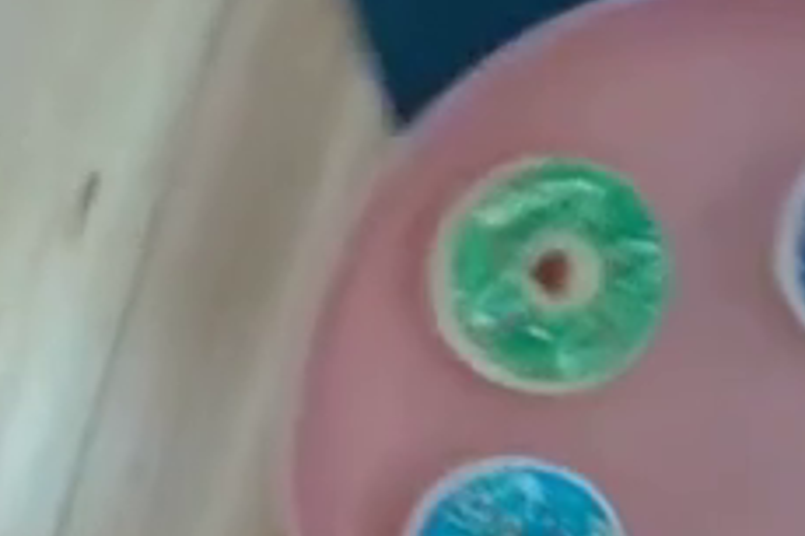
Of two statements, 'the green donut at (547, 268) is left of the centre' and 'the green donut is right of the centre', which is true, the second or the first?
the second

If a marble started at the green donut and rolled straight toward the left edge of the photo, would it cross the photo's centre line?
yes

